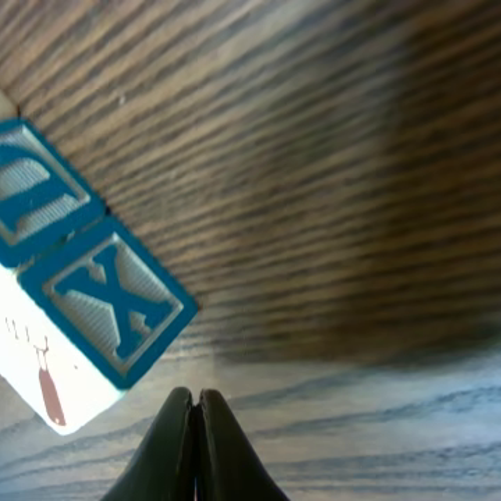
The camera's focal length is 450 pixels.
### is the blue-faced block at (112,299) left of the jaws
yep

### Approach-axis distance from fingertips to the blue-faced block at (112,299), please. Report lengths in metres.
about 0.006 metres

